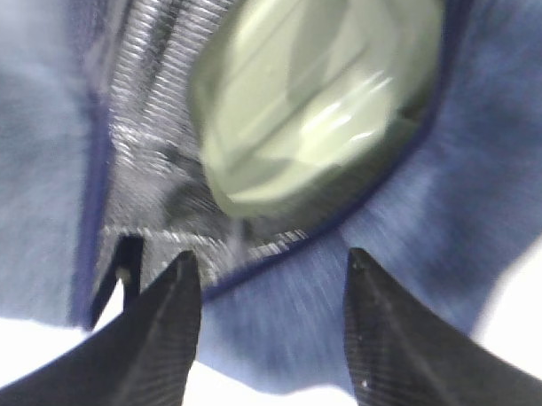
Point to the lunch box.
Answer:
[315, 89]

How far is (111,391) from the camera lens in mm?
62

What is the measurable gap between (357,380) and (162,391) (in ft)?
0.152

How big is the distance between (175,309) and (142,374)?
22 millimetres

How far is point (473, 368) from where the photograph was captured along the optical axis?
0.223ft

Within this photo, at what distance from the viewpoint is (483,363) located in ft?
0.229

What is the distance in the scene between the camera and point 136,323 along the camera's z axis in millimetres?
82

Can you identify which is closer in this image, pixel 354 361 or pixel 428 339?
pixel 428 339

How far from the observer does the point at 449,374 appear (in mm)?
66

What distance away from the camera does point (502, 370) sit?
0.068 m

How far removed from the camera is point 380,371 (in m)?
0.087

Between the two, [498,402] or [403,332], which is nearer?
[498,402]

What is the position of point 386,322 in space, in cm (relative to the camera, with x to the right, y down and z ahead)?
(2.2, 2.3, 8.4)

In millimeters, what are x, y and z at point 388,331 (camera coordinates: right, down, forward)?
(22, 24, 82)

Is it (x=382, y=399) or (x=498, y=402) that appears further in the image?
(x=382, y=399)

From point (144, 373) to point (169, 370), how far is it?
21 millimetres

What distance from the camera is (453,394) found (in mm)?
61
